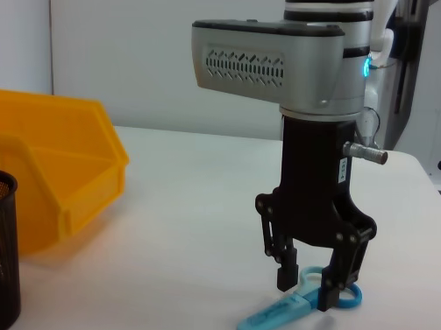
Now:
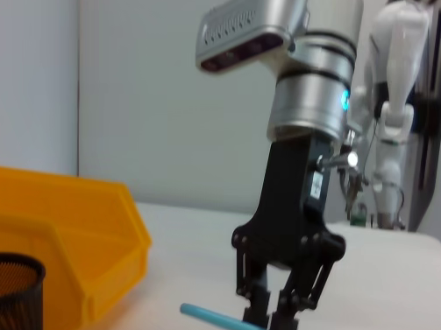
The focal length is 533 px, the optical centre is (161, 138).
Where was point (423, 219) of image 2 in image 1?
[399, 140]
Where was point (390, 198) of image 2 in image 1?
[367, 122]
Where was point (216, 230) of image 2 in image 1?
[194, 151]
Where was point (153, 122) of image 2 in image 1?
[130, 43]
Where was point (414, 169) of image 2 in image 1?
[391, 94]
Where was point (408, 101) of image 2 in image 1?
[388, 26]
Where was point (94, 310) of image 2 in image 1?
[70, 224]
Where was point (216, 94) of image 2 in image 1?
[195, 11]
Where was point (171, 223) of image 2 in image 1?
[149, 145]
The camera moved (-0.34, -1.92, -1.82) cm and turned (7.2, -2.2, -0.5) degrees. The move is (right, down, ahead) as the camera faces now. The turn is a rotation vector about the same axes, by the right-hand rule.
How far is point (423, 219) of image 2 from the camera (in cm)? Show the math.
Same point in image 1: (399, 140)
Lens distortion: small
Without the rotation = (399, 140) rotated by (-7.2, 2.2, 0.5) degrees = (426, 210)
Disparity in y = 210 − 219 = -9 px, too small to triangulate
Depth ≈ 194.0 cm
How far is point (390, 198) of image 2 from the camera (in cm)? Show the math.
Same point in image 1: (367, 122)
Lens distortion: small
Without the rotation = (367, 122) rotated by (-7.2, 2.2, 0.5) degrees = (392, 191)
Disparity in y = 191 − 198 = -7 px, too small to triangulate
Depth ≈ 185.5 cm
